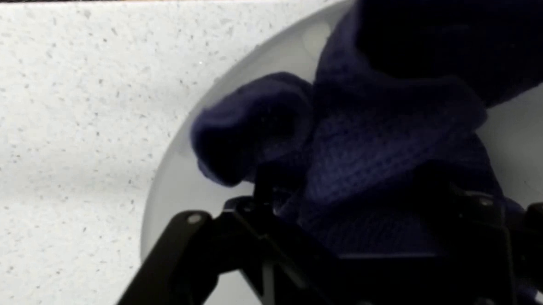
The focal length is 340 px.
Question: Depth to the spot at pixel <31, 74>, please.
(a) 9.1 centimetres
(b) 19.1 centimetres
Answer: b

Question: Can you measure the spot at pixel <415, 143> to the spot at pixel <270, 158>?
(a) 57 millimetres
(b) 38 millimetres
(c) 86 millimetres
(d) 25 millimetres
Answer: a

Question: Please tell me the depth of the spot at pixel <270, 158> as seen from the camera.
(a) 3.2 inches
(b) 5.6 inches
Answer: b

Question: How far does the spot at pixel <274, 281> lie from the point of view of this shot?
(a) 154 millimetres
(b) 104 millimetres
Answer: b

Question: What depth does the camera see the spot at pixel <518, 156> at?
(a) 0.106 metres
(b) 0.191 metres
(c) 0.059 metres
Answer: b

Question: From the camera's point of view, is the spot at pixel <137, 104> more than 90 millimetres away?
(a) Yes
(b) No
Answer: a

